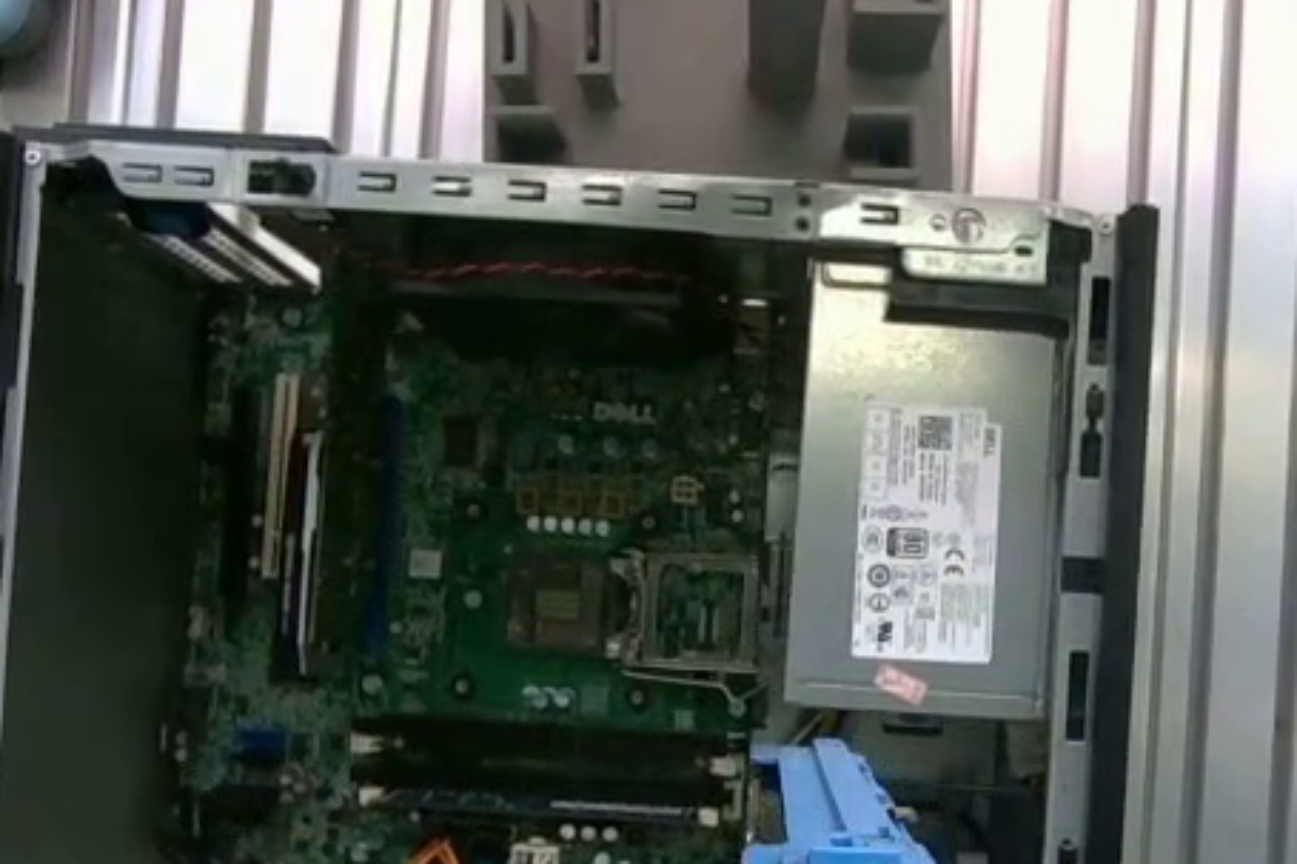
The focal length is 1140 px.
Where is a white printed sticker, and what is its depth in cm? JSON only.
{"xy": [927, 543], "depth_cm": 34.5}
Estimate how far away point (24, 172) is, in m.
0.332
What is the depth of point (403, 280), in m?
0.346
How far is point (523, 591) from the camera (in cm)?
48.2
